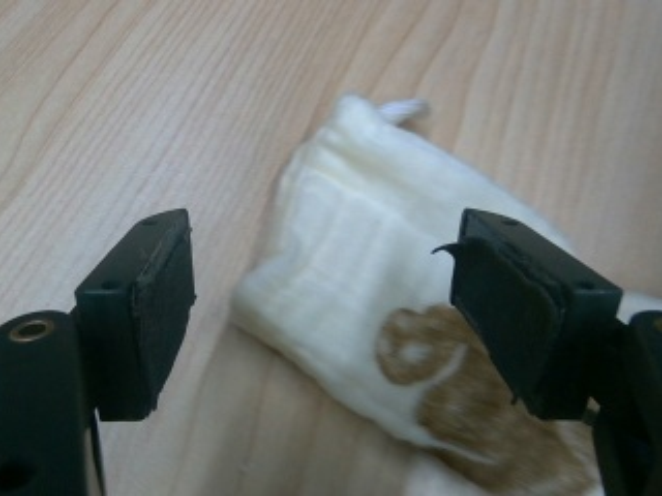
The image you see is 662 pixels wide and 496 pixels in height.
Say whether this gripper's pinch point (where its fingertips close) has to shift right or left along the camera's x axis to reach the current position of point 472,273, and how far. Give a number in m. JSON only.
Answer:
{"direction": "right", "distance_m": 0.029}

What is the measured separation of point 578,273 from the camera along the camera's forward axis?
73 mm

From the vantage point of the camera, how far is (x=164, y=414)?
4.47 inches

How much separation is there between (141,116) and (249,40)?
0.048m

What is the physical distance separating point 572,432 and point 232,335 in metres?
0.085

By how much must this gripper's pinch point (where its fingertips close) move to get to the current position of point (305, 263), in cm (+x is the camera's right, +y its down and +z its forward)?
(-0.8, 0.3, 2.0)

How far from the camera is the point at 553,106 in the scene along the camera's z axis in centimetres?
16.3

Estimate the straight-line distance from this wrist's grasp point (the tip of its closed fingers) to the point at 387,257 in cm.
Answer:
2.9

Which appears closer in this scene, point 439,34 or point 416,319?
point 416,319

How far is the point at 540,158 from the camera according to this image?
15.5 cm

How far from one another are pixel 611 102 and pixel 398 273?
0.104m

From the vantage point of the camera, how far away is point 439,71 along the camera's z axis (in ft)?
0.535

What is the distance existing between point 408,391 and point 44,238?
0.371ft

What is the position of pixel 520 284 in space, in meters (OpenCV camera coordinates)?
(0.032, 0.006, 0.078)

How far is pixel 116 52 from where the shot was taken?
150mm

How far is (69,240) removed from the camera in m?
0.126

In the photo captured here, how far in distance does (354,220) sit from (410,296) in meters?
0.028

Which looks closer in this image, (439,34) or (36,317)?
(36,317)

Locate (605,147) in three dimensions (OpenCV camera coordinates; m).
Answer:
(0.092, -0.034, 0.159)

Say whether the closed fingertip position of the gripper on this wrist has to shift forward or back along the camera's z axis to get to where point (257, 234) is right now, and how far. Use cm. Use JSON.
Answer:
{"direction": "forward", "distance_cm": 2.1}

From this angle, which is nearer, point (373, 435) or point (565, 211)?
point (373, 435)

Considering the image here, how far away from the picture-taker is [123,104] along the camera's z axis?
0.471 feet

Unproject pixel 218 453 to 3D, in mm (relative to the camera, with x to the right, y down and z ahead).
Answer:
(-29, 52, 112)

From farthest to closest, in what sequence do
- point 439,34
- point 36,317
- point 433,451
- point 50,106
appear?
point 439,34 → point 50,106 → point 433,451 → point 36,317

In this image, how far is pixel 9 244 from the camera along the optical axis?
12.3 cm

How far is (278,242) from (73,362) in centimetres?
7.8

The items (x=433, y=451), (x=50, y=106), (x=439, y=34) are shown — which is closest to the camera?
(x=433, y=451)
